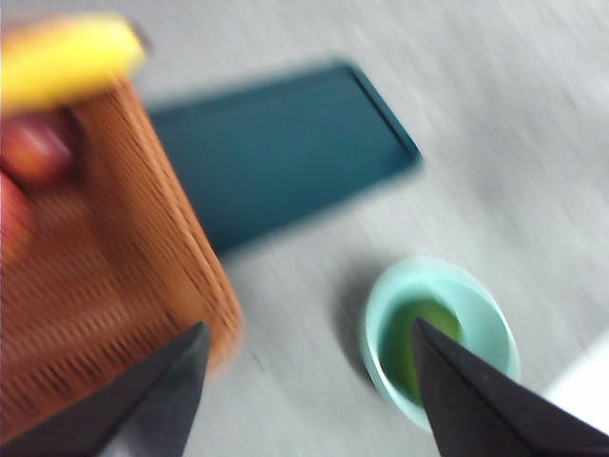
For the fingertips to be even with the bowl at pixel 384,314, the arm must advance 8 inches.
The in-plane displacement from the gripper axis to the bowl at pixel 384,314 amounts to 2 inches right and 4 inches down.
